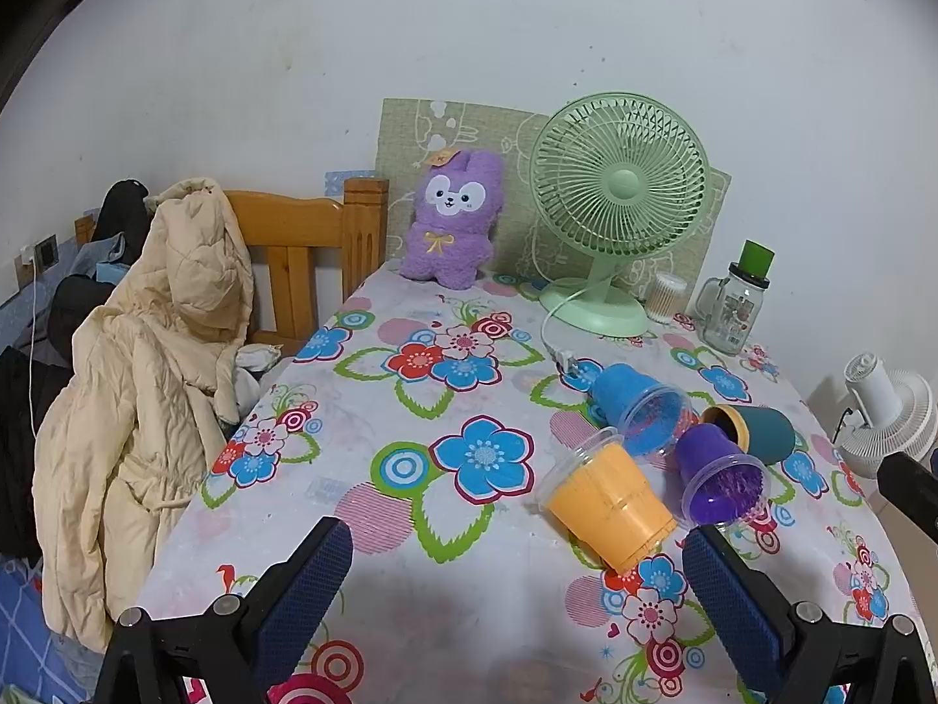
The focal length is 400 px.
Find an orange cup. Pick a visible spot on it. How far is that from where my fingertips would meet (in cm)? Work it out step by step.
Where the fingertips would meet: pixel (513, 510), depth ≈ 13.1 cm
Orange cup: pixel (598, 493), depth ≈ 23.7 cm
Forward = object depth - fingertip depth = 23.7 - 13.1 = 10.6 cm
Right of the fingertips ≈ 5.2 cm
Down from the fingertips ≈ 1.8 cm
Straight-line distance = √(forward² + right² + down²) = √(10.6² + 5.2² + 1.8²) = 11.9 cm
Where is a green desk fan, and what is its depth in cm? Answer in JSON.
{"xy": [620, 168], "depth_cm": 37.3}
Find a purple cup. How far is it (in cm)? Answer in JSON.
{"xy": [724, 481], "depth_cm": 32.2}
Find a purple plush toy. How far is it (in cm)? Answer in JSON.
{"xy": [457, 203], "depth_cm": 52.1}
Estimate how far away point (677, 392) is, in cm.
32.3
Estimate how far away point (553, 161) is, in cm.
39.4
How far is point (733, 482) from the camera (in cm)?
31.3
